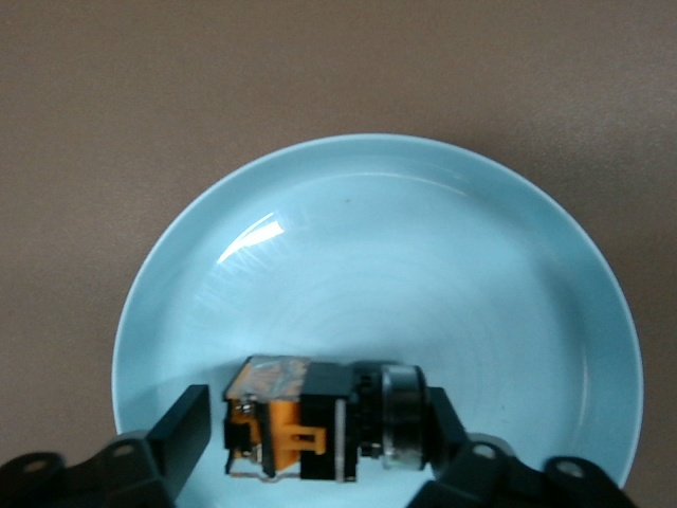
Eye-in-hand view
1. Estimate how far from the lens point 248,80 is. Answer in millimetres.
About 151 mm.
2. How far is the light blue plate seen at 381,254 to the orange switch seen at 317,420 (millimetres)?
About 61 mm.
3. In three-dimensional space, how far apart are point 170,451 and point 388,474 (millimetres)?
About 87 mm.
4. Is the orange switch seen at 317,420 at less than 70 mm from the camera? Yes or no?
No.
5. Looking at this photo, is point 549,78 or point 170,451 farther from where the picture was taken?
Point 549,78.
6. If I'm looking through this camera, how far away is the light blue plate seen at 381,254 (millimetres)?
About 150 mm.
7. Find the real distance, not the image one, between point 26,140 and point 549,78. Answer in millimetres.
About 198 mm.
